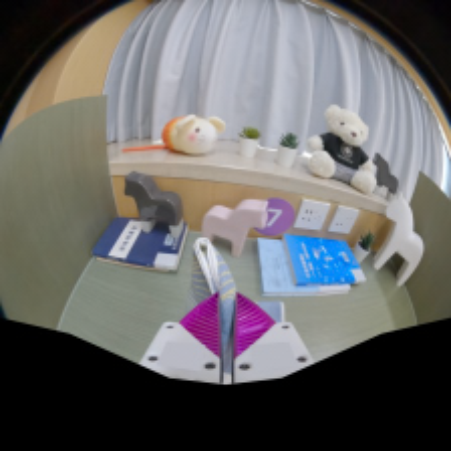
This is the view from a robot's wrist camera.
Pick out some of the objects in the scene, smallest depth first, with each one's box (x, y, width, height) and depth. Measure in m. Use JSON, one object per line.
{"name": "dark gray horse figurine", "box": [125, 171, 58, 55], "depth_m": 0.366}
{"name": "navy blue book", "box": [93, 217, 94, 55], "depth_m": 0.385}
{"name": "mouse plush toy", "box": [123, 115, 103, 40], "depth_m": 0.385}
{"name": "white horse figurine", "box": [201, 199, 67, 59], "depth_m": 0.389}
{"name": "mouse plush toy", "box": [308, 105, 69, 90], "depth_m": 0.407}
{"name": "blue book", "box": [284, 234, 82, 52], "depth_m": 0.409}
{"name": "light blue book", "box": [258, 238, 92, 58], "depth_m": 0.411}
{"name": "small potted plant", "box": [352, 232, 22, 32], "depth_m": 0.423}
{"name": "small potted plant", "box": [276, 133, 22, 34], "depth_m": 0.427}
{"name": "white wall socket", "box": [328, 205, 30, 29], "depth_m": 0.431}
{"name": "white wall socket", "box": [294, 199, 36, 31], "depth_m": 0.434}
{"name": "small potted plant", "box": [240, 127, 20, 30], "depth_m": 0.464}

